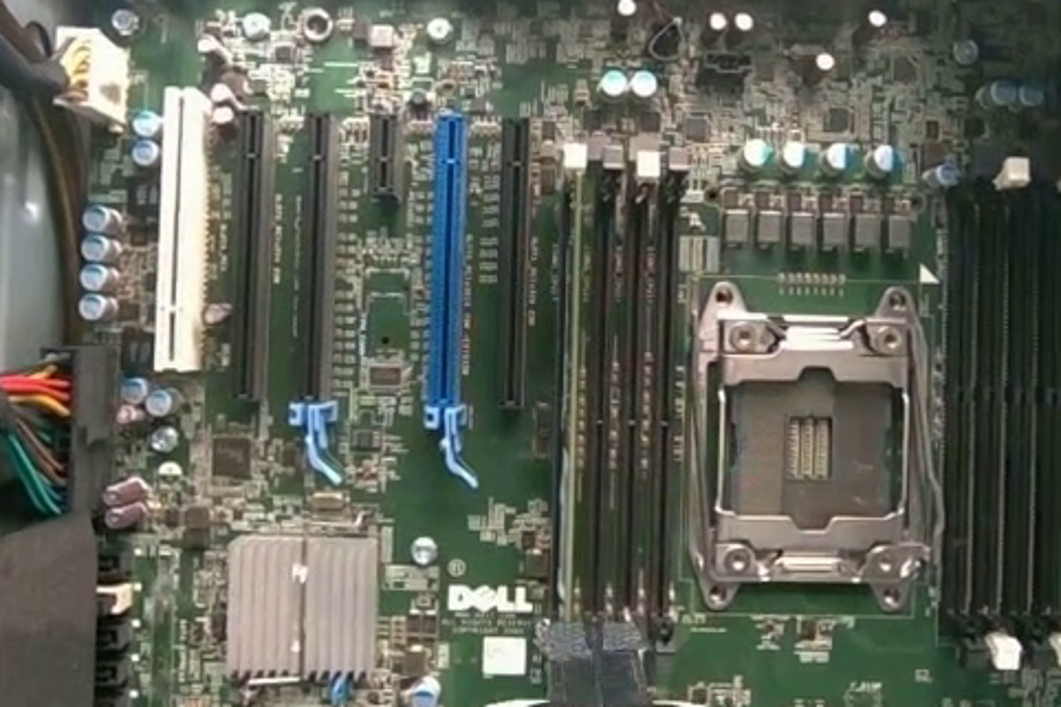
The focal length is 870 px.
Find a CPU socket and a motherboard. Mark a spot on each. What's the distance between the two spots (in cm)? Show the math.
CPU socket: pixel (806, 432), depth: about 27.6 cm
Motherboard: pixel (654, 311), depth: about 27.6 cm
Gap in the image plane: about 6.2 cm
Depth gap = 27.6 - 27.6 = 0.0 cm
Straight-line distance = sqrt(gap in the image plane^2 + depth gap^2) = sqrt(6.2^2 + 0.0^2) = 6.2 cm
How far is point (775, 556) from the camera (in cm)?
27.4
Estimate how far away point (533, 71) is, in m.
0.279
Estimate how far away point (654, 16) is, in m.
0.279
